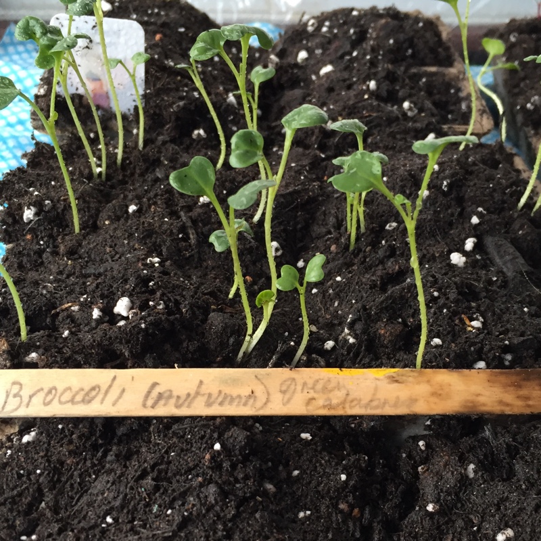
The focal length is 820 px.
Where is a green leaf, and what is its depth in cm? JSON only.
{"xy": [441, 143], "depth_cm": 17.9}
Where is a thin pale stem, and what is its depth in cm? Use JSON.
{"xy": [58, 155], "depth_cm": 23.2}
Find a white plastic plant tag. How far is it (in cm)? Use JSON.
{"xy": [94, 59], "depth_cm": 27.6}
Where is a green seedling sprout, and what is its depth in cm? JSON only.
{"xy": [373, 180], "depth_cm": 18.2}
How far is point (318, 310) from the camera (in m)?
0.234
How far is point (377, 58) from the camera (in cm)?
31.4
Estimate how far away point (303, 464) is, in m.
0.196
